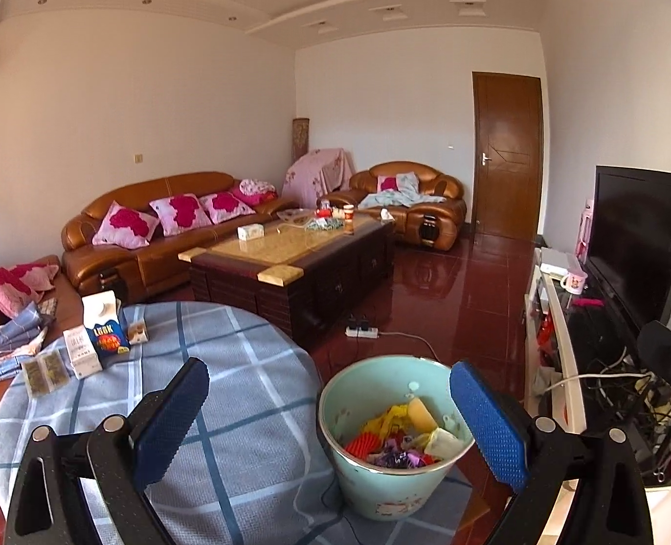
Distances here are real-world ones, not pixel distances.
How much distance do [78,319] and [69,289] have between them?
0.581 m

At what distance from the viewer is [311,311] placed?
4.630 ft

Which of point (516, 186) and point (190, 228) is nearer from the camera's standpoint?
point (190, 228)

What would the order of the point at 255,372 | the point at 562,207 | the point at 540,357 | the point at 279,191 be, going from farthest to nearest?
1. the point at 279,191
2. the point at 562,207
3. the point at 540,357
4. the point at 255,372

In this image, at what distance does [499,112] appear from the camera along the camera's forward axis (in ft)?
9.735

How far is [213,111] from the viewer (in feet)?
9.969

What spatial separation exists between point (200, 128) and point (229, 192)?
94.6cm

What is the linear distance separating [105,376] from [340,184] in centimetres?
386.2

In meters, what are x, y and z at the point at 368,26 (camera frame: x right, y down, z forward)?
(0.466, -3.362, 3.097)

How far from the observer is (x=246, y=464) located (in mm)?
263

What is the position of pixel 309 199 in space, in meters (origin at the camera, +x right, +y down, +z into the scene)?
(-0.325, -0.917, 3.709)

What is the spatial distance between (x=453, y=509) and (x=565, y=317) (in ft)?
2.574

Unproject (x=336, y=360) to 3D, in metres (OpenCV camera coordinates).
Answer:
(0.007, 0.412, 1.373)

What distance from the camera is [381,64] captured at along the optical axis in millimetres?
3442

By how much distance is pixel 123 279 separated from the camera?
166.1 centimetres

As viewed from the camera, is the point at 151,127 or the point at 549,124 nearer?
the point at 151,127

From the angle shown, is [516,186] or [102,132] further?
[516,186]

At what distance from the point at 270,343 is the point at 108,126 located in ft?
9.739

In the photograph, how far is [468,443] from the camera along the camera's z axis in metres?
0.290

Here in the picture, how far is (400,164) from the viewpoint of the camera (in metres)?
3.386

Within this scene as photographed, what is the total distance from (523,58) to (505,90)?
1.895 feet

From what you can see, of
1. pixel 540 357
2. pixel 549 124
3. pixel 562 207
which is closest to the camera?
pixel 540 357

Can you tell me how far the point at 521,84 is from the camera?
267.0cm
